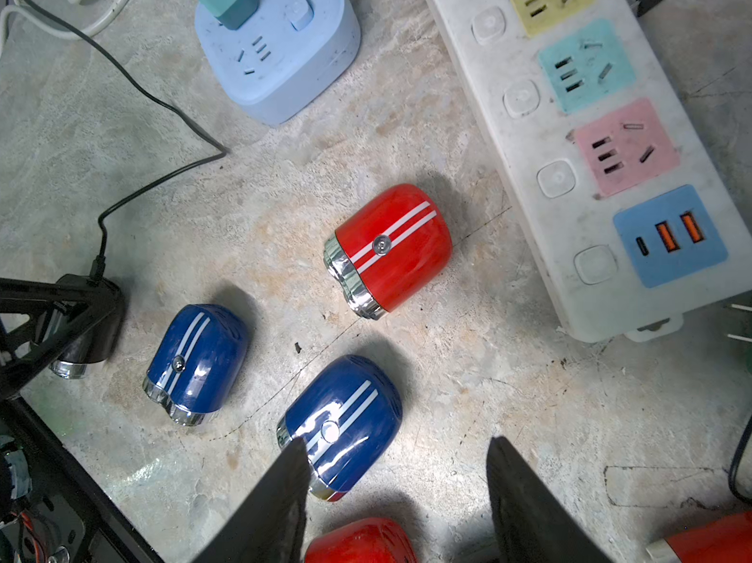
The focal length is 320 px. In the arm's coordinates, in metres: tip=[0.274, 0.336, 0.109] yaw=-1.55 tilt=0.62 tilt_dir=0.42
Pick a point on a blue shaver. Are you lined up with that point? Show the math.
Blue shaver: pixel (201, 353)
Going straight down, the gripper lands at: (439, 381)
Error right in the image ~ -0.150 m
Error up in the image ~ 0.014 m
Image right, in the arm's axes = (cos(yaw), sin(yaw)) = (cos(-1.55), sin(-1.55)) = (0.021, -1.000)
Image up, in the arm's axes = (-sin(yaw), cos(yaw)) = (1.000, 0.021)
Move = error right * image right + error up * image up = -0.150 * (0.021, -1.000) + 0.014 * (1.000, 0.021) = (0.011, 0.150) m
Goal = tip + move = (0.274, 0.336) + (0.011, 0.150) = (0.285, 0.486) m
Length of the move = sqrt(0.011**2 + 0.150**2) = 0.150 m
Lined up (within 0.02 m)? 0.150 >= 0.02, so no
